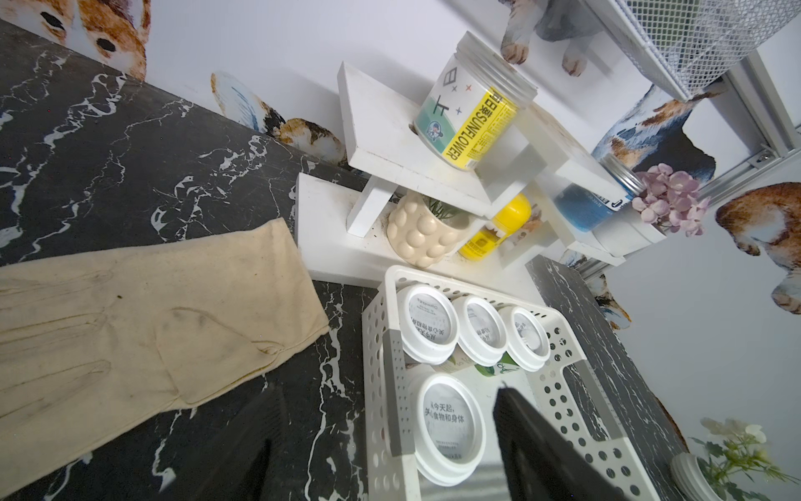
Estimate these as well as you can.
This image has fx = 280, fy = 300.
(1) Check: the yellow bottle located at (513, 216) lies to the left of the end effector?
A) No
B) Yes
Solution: A
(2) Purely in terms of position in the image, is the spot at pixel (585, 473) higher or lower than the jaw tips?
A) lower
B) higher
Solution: A
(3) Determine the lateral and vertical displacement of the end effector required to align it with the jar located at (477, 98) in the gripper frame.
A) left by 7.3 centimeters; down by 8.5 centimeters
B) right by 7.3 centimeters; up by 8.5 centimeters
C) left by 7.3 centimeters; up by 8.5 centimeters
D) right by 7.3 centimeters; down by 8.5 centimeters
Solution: B
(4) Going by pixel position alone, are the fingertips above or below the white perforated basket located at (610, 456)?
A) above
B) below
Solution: A
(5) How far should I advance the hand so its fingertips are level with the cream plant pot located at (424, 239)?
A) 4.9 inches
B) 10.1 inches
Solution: B
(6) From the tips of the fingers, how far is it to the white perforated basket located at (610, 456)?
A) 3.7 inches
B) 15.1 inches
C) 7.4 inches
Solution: B
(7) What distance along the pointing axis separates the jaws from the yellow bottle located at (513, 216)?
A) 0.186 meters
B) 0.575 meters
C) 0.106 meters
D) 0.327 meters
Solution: D
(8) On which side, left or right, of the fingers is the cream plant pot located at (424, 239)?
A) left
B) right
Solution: B
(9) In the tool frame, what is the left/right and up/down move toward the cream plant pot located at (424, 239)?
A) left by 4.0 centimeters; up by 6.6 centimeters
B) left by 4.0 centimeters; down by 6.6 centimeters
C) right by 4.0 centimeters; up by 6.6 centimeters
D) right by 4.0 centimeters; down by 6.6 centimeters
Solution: D
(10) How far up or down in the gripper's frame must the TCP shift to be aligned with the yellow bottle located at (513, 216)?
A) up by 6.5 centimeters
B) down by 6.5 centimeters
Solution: B
